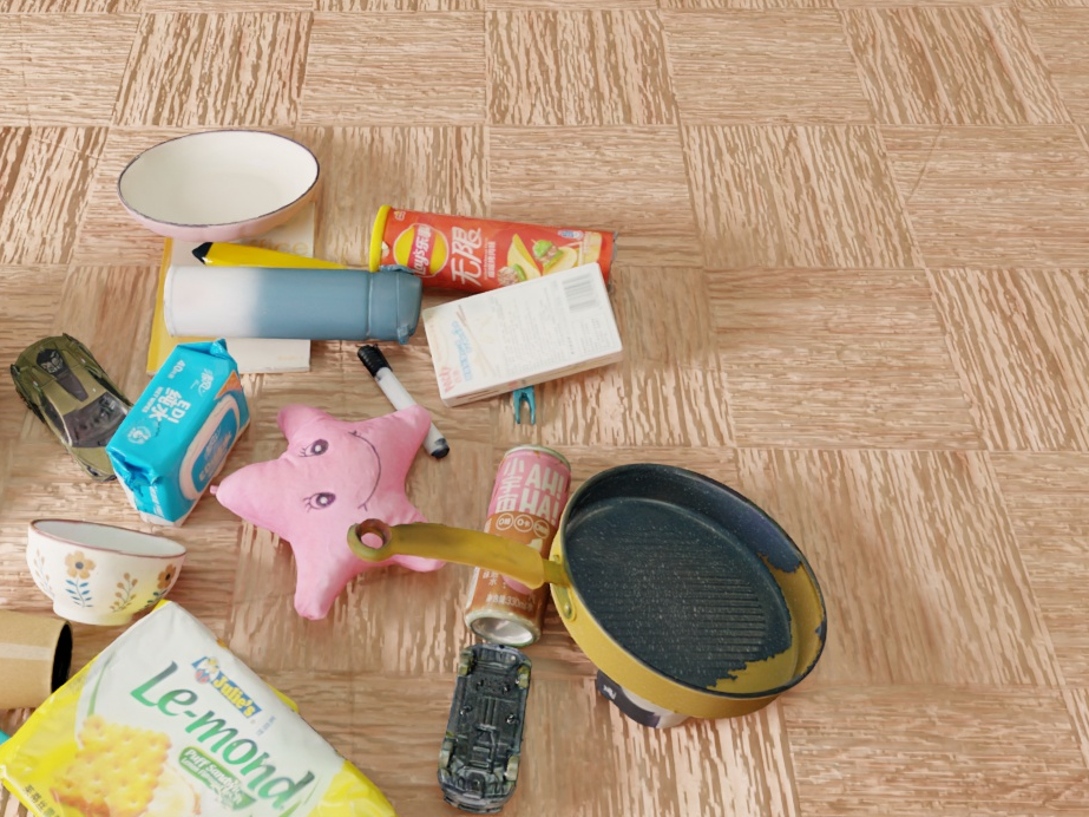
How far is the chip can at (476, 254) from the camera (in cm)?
97.7
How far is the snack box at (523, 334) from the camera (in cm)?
91.6
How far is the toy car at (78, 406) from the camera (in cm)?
91.4
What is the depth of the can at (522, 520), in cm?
81.3
